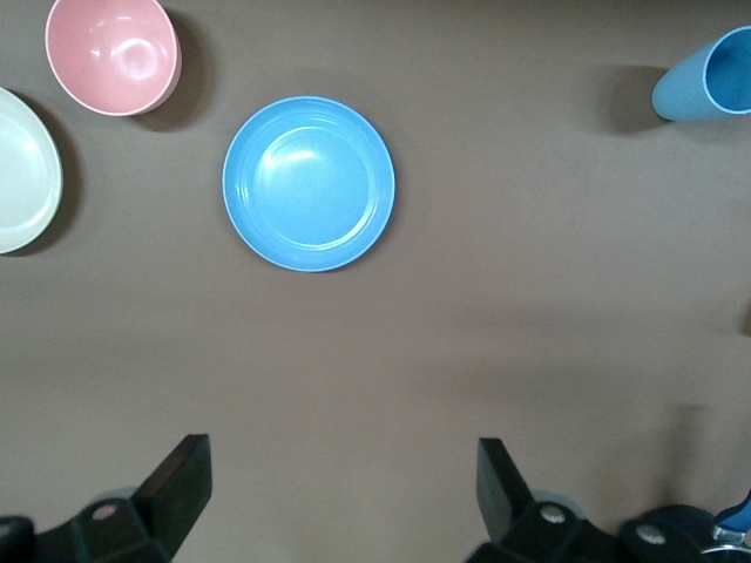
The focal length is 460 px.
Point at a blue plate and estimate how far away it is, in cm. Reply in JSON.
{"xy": [309, 170], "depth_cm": 53.6}
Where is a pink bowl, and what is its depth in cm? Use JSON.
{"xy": [113, 49], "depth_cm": 50.4}
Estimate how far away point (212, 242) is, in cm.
55.6
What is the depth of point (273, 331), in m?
0.576
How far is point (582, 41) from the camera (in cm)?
51.7
